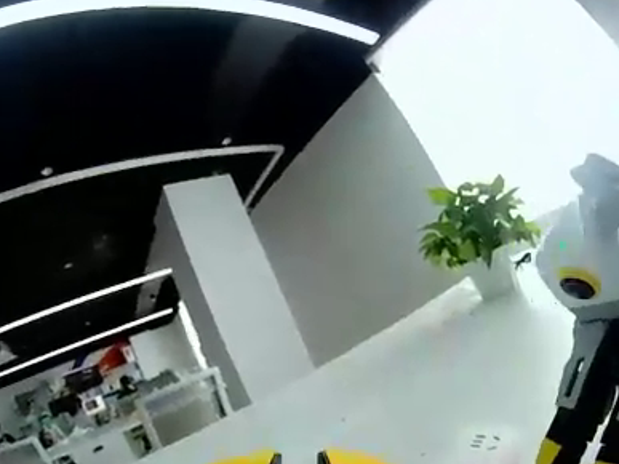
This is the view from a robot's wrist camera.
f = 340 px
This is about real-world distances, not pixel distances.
The straight-line distance between point <299, 191> and point <256, 407> is 109.2 inches.
Of point <360, 256> and point <333, 461>, the more distant from the viewpoint is point <360, 256>.
The z-distance from the camera to point <256, 407> is 33.6 inches.
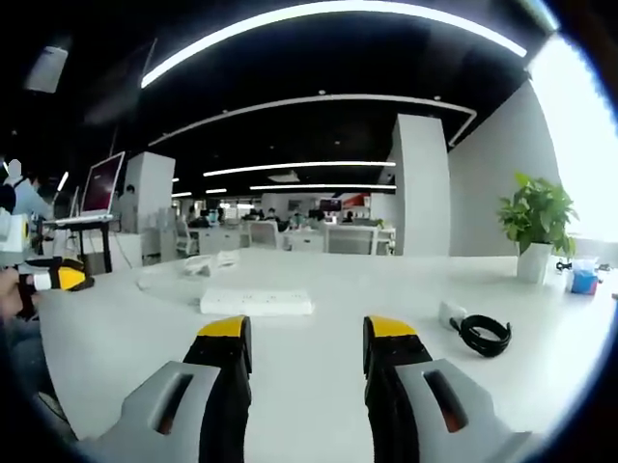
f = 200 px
The straight-line distance between point <472, 141> and point <243, 325> is 140.3 inches.
Of point <396, 353> and point <447, 236>, the more distant from the viewpoint is point <447, 236>.
The z-distance from the camera to point <362, 273> is 27.2 inches.
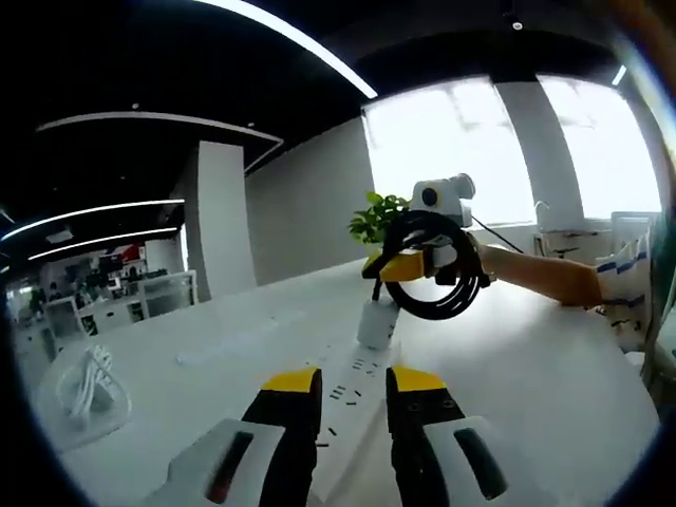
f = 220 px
The straight-line distance between point <479, 114> and point <462, 374> is 101.0 inches.
Of point <467, 221> and point <495, 106>, the more distant from the viewpoint is point <495, 106>.
The z-distance from the camera to point <408, 337> is 11.9 inches.
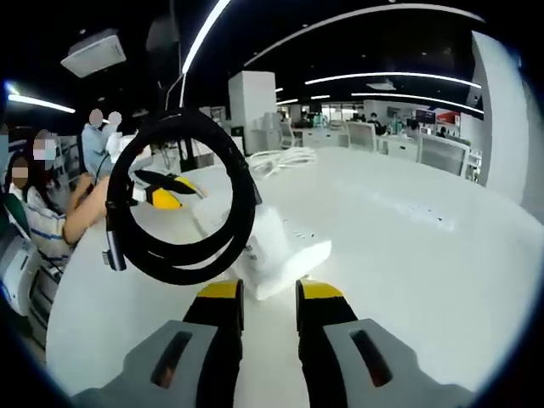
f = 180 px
The straight-line distance between point <349, 278> and point <323, 219> is 4.7 inches.
Of point <311, 171> and point <323, 219>, the more distant from the viewpoint is point <311, 171>.
The z-distance from the camera to point <336, 262> is 7.0 inches.
